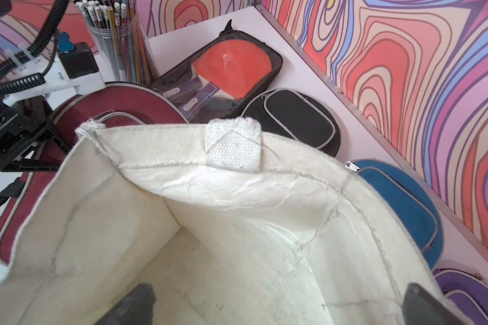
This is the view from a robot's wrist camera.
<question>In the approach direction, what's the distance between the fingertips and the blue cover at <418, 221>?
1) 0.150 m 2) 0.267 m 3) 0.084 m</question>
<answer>2</answer>
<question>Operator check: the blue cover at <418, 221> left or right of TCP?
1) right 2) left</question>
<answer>1</answer>
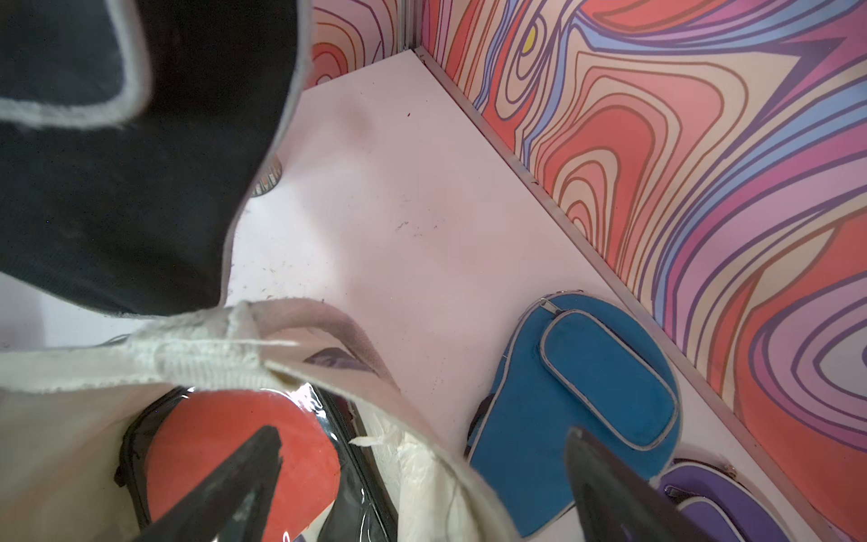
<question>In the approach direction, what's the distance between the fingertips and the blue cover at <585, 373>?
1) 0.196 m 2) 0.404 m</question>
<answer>1</answer>
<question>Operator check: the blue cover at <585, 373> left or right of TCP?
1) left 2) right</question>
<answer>2</answer>
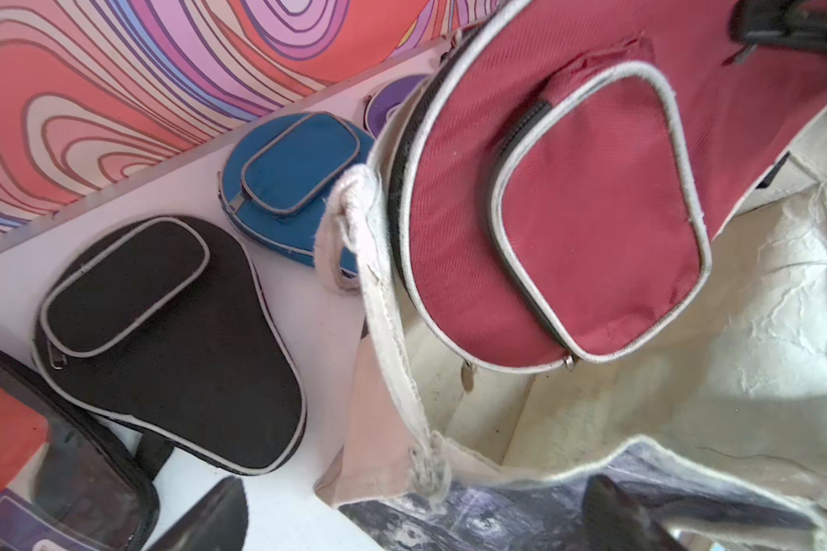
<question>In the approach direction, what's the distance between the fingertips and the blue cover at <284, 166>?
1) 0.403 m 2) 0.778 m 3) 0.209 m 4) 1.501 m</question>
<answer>1</answer>
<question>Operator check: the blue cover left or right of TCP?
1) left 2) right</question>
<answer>1</answer>
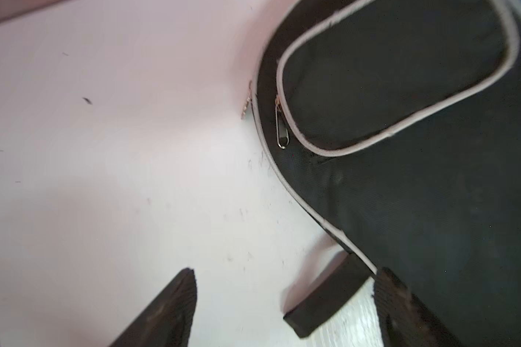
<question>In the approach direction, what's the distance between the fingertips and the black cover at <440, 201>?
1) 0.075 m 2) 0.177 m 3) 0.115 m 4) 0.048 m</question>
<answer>1</answer>
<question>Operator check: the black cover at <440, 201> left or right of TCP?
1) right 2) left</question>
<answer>1</answer>
